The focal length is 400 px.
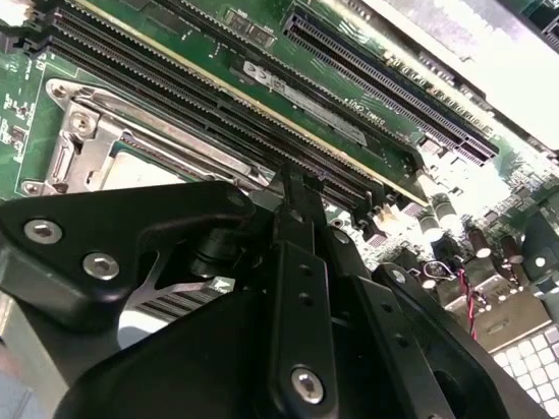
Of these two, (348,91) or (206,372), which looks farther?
(348,91)

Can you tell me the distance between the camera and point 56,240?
7.1 centimetres

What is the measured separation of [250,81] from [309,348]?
0.257 ft

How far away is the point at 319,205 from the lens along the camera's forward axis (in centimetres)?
13.8

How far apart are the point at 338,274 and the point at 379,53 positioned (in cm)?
7.7

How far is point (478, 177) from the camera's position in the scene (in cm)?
16.6

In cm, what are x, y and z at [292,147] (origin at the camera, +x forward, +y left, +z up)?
(15.6, -0.5, 2.4)

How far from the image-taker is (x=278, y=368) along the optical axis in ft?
0.21

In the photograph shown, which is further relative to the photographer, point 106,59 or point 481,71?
point 106,59

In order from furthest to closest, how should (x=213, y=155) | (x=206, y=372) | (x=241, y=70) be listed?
(x=213, y=155) > (x=241, y=70) > (x=206, y=372)

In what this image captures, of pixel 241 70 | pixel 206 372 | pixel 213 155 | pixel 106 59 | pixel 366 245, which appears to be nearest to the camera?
pixel 206 372

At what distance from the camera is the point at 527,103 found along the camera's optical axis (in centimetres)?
7.1

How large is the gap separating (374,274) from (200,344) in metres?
0.07

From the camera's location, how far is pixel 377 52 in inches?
5.31

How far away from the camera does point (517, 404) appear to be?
0.08 meters

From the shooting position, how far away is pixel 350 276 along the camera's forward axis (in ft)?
0.34

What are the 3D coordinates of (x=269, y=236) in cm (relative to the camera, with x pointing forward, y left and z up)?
(11.2, 0.3, -0.8)

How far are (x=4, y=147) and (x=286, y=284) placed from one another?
0.487 ft

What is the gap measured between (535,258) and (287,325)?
159mm

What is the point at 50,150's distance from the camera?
0.17 meters

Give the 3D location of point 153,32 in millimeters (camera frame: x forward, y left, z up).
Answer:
(105, 33, 47)

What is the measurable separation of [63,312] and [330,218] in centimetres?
13.2

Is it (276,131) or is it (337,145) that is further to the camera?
(276,131)
